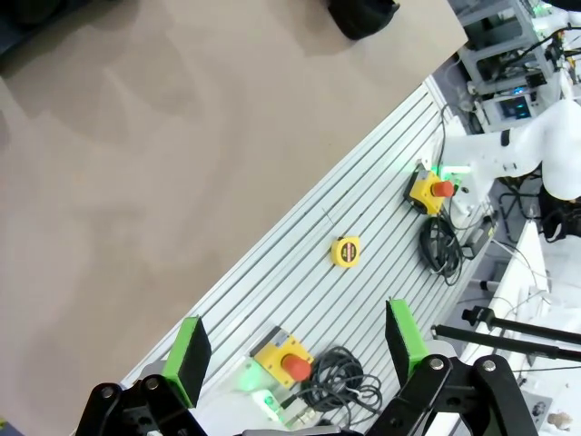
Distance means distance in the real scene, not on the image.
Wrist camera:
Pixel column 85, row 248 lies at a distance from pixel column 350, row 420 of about 25 inches.
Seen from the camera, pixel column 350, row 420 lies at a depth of 25 inches.
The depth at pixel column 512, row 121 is 88 inches.
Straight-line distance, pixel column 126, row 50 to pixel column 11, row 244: 10 inches.
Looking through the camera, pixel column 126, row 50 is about 13 inches away.
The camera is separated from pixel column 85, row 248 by 12 inches.
